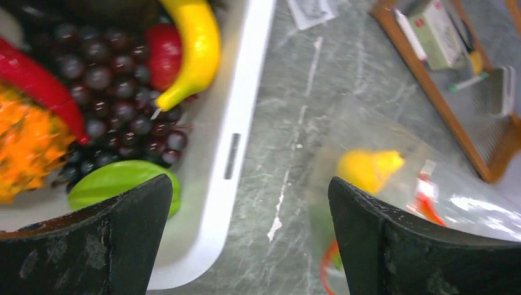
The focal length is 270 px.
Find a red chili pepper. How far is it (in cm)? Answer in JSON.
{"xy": [22, 72], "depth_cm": 18.2}
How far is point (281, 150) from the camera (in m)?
0.400
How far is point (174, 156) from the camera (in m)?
0.275
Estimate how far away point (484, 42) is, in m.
0.601
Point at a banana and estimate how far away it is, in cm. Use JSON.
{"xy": [190, 12], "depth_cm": 23.7}
